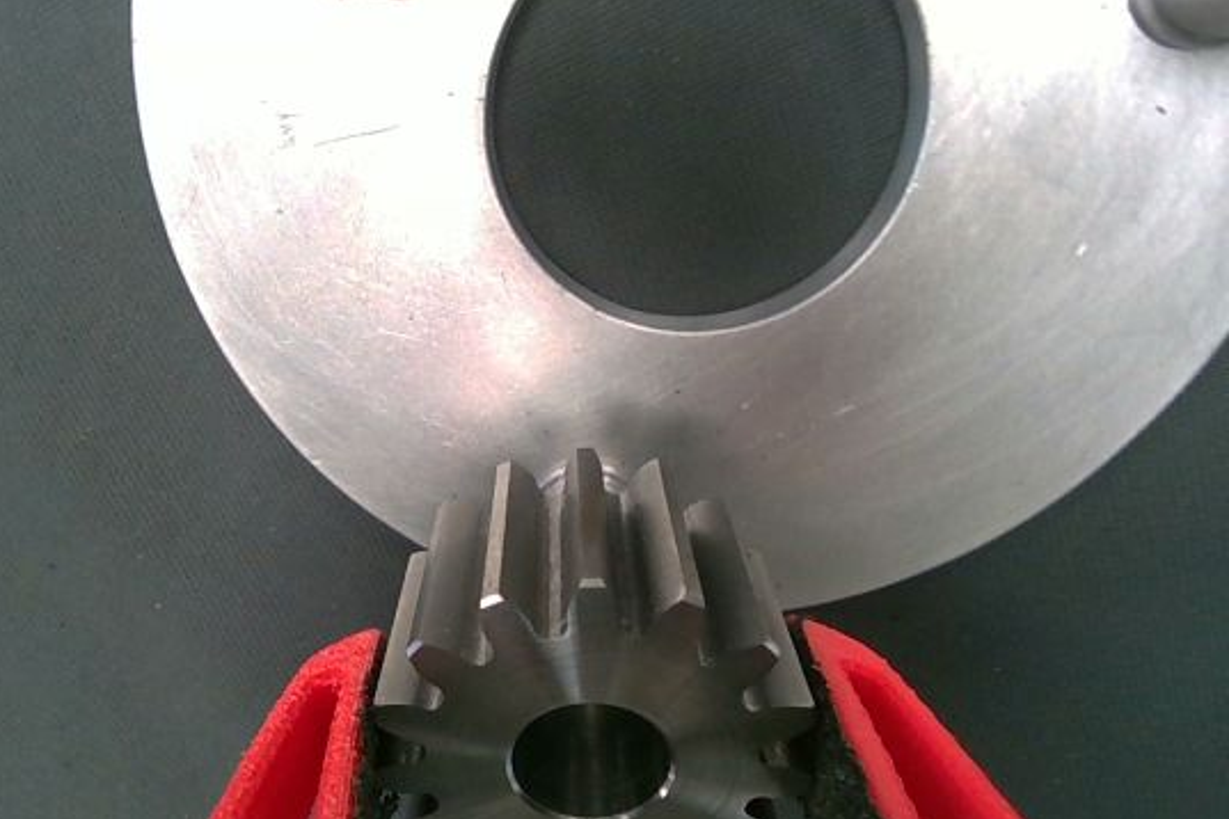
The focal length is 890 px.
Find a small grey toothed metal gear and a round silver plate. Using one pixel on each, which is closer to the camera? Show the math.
Small grey toothed metal gear: at (596, 698), depth ≈ 8.0 cm
Round silver plate: at (1028, 298), depth ≈ 10.4 cm
Comparison: 8.0 < 10.4
Closer: small grey toothed metal gear
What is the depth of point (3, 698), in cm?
15.8
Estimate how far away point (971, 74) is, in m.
0.094
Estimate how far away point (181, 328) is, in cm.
12.4
